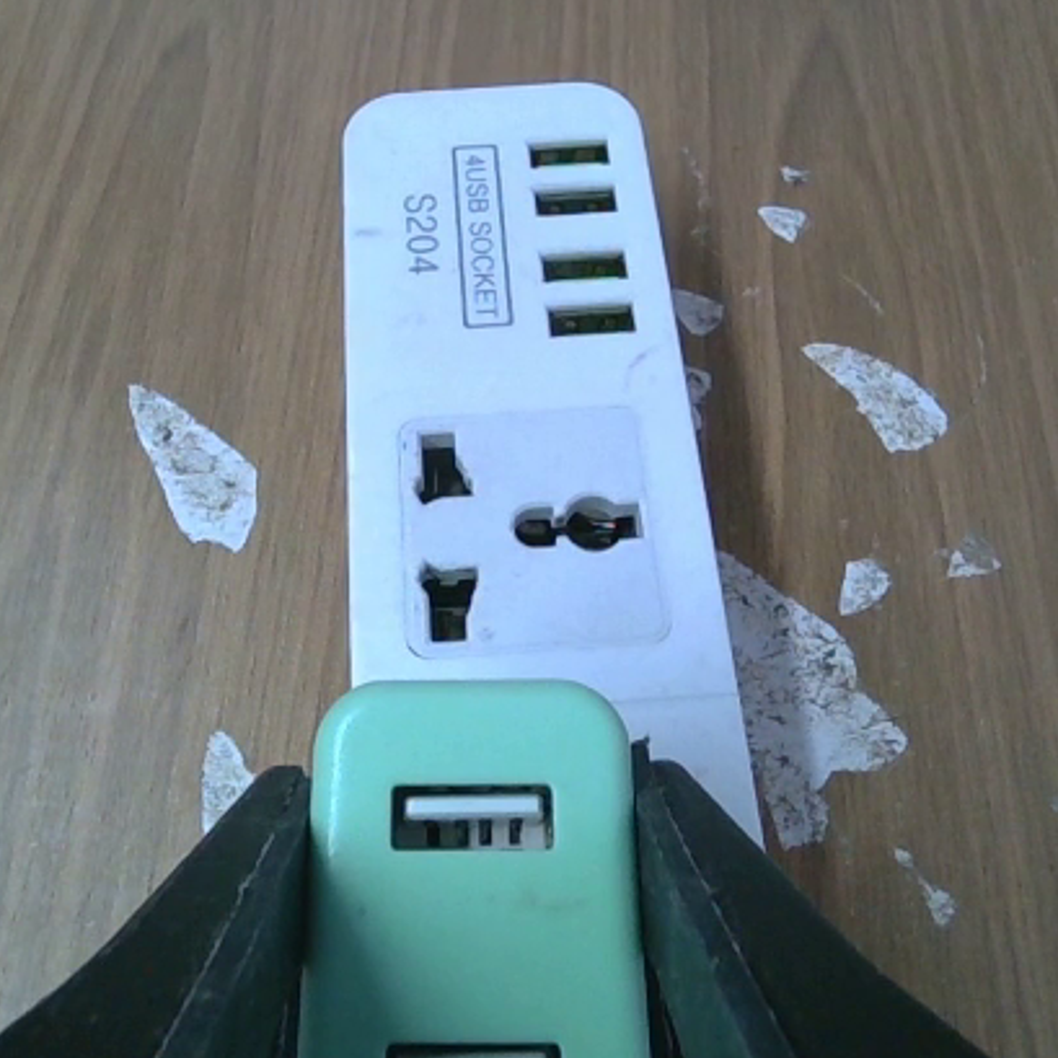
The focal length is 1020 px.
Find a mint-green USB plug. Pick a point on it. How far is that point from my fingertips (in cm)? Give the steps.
Where the fingertips would meet: pixel (472, 823), depth ~ 9.6 cm
Mint-green USB plug: pixel (472, 960), depth ~ 7.4 cm
Forward = object depth - fingertip depth = 7.4 - 9.6 = -2.2 cm
Right of the fingertips ~ 0.0 cm
Down from the fingertips ~ 0.3 cm
Total distance = sqrt(forward**2 + right**2 + down**2) = sqrt((-2.2)**2 + 0.0**2 + 0.3**2) = 2.2 cm
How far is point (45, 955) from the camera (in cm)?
14.2
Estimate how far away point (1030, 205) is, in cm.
19.2
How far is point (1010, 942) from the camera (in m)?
0.141
